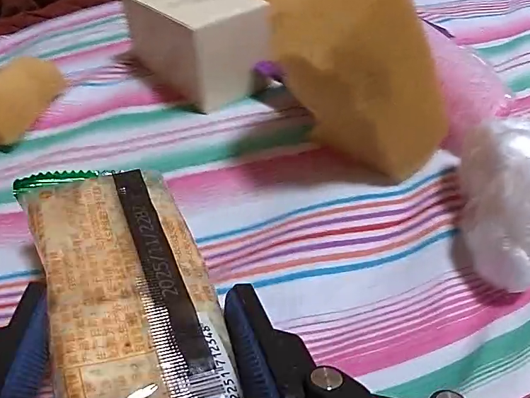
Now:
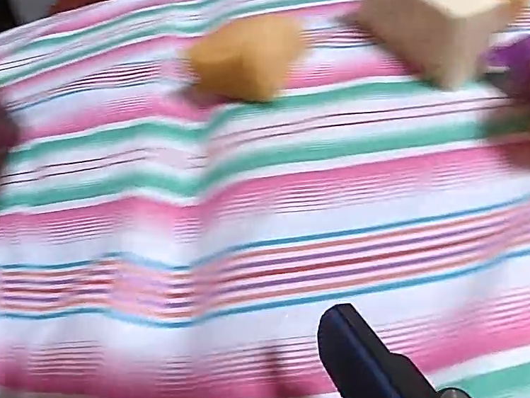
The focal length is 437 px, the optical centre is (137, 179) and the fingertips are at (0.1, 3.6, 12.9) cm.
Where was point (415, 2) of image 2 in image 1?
[160, 20]
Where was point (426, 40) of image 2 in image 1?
[178, 61]
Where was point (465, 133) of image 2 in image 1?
[207, 155]
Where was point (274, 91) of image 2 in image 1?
[16, 135]
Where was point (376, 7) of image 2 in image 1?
[138, 35]
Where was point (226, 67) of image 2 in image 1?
out of view
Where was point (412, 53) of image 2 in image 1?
[174, 79]
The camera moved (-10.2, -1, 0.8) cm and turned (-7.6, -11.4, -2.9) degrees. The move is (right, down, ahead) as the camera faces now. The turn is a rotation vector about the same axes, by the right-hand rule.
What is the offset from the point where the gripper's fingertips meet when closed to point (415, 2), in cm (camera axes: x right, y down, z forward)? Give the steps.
In image 1: (160, 20)
Lens distortion: too large to triangulate
Depth by eye ≈ 20.6 cm
Right of the camera ≈ 16.6 cm
Down from the camera ≈ -10.6 cm
From the fingertips = (right, down, depth) − fingertips = (16.6, -10.6, 20.6) − (0.1, 3.6, 12.9) = (16.5, -14.2, 7.7) cm
Between the fingers? no
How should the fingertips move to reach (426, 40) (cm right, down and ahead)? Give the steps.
In image 1: (178, 61)
Lens distortion: too large to triangulate
Depth by eye ≈ 21.1 cm
Right of the camera ≈ 17.4 cm
Down from the camera ≈ -8.4 cm
From the fingertips = (right, down, depth) − fingertips = (17.4, -8.4, 21.1) − (0.1, 3.6, 12.9) = (17.3, -12.0, 8.2) cm
Between the fingers? no
